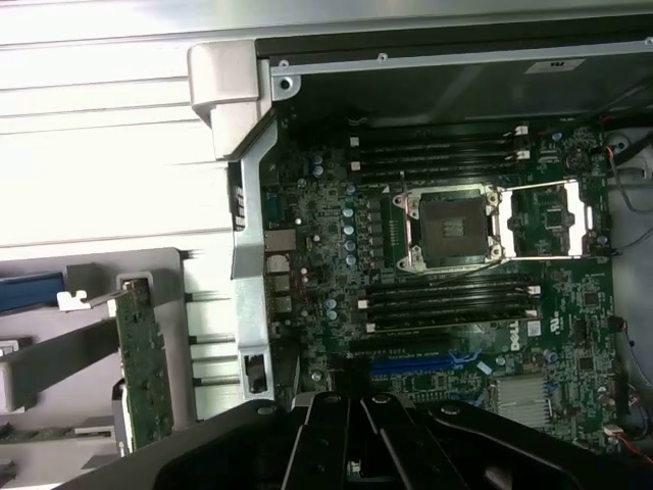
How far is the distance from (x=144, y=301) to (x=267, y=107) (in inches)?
7.98

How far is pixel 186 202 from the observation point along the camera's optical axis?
36.9 centimetres

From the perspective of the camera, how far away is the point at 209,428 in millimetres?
92

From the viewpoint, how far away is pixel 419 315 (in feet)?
1.156

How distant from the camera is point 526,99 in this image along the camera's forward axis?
0.306m

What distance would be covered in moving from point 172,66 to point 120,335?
0.243m

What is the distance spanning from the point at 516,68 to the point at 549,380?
270 millimetres

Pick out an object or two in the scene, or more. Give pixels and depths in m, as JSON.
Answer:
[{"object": "bare CPU socket", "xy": [449, 226], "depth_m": 0.352}]

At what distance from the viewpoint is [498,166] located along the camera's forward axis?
351mm

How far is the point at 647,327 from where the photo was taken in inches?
14.47

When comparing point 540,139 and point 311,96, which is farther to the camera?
point 540,139

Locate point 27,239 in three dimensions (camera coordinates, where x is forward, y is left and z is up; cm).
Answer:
(37.1, 27.9, 1.0)

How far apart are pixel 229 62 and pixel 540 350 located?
1.123ft

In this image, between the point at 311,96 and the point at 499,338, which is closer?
the point at 311,96

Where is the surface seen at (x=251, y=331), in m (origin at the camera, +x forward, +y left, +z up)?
(0.203, 0.037, -0.041)

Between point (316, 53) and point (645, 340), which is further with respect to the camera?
point (645, 340)

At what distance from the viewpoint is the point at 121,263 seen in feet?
1.201

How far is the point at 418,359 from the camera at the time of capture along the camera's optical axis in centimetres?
35.5
